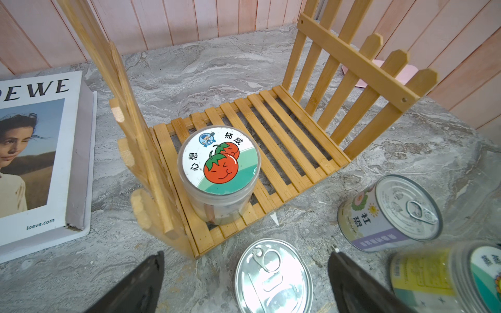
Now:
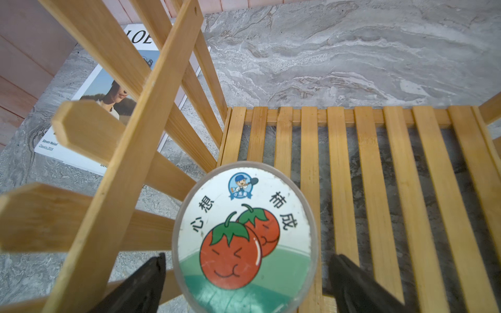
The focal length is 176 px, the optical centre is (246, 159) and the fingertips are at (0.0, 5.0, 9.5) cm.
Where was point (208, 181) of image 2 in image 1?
[186, 146]
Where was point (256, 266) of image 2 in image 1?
[236, 164]
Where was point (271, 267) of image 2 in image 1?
[242, 160]
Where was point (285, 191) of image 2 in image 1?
[229, 131]
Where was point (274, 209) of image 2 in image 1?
[229, 139]
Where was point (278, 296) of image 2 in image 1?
[251, 167]
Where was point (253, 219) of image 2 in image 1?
[223, 149]
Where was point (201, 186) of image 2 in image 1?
[184, 150]
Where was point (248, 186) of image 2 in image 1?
[211, 137]
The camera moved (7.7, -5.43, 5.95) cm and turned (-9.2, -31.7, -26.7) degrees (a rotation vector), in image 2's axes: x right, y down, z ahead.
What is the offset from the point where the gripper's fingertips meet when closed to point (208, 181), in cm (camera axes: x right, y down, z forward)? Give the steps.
Match in image 1: (186, 146)
Lens distortion: small
Without the rotation = (186, 146) rotated by (9.2, 31.7, 26.7) degrees = (302, 115)
Disparity in x = 302 - 208 = 94 px
Pixels from centre = 302 - 246 = 56 px
Depth = (focal length * move right - pixels from centre * move ahead) / disparity = (176 * 7.7 - 56 * 5.95) / 94 = (1355.2 - 333.2) / 94 = 1022 / 94 = 10.9 cm
Right of the camera ~ -2.4 cm
Down from the camera ~ 1.2 cm
Offset = (right, down, depth) - fingertips = (-2.4, 1.2, 10.9) - (0.0, 5.0, 9.5) = (-2.4, -3.8, 1.4) cm
Between the fingers? no
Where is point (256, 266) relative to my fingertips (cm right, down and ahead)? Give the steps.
Match in image 1: (236, 164)
Lens distortion: small
Without the rotation = (236, 164) rotated by (9.2, 31.7, 26.7) degrees = (344, 154)
Disparity in y = 154 - 266 = -112 px
Pixels from centre = 154 - 159 = -5 px
Depth = (focal length * move down - pixels from centre * move ahead) / disparity = (176 * (-5.43) - (-5) * 5.95) / (-112) = (-955.68 - (-29.75)) / (-112) = -925.93 / (-112) = 8.3 cm
Right of the camera ~ 0.5 cm
Down from the camera ~ 4.7 cm
Offset = (right, down, depth) - fingertips = (0.5, 4.7, 8.3) - (0.0, 5.0, 9.5) = (0.5, -0.3, -1.2) cm
Between the fingers? yes
